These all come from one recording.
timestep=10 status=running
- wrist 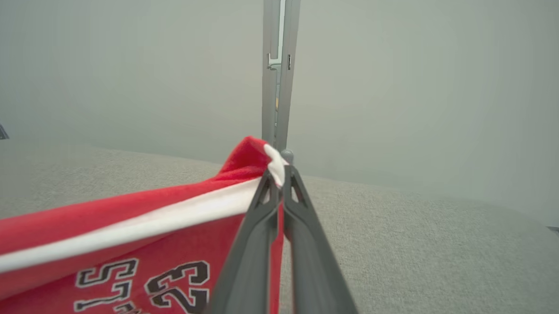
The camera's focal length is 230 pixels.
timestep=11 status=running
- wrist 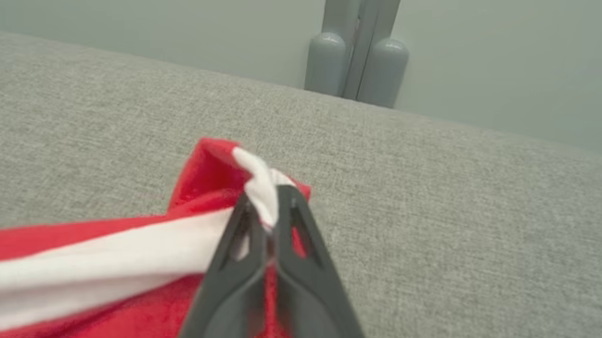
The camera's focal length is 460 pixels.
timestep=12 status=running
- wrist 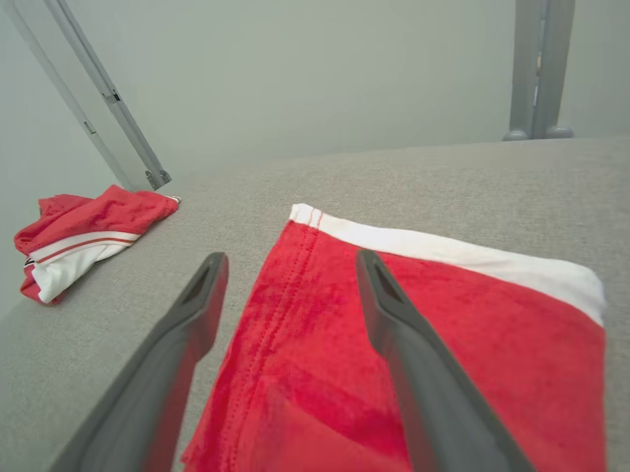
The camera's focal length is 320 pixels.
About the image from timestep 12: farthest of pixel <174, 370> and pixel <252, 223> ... pixel <252, 223>
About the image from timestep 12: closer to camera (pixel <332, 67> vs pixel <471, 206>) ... pixel <471, 206>
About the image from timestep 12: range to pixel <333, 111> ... 703 millimeters
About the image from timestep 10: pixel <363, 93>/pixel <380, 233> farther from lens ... pixel <363, 93>
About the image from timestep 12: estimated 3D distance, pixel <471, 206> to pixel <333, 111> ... 504 millimeters
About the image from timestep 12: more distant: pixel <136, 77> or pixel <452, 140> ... pixel <136, 77>
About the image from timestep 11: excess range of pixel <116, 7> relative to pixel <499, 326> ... 364 millimeters
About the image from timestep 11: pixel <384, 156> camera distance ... 185 millimeters
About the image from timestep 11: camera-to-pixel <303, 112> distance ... 200 millimeters
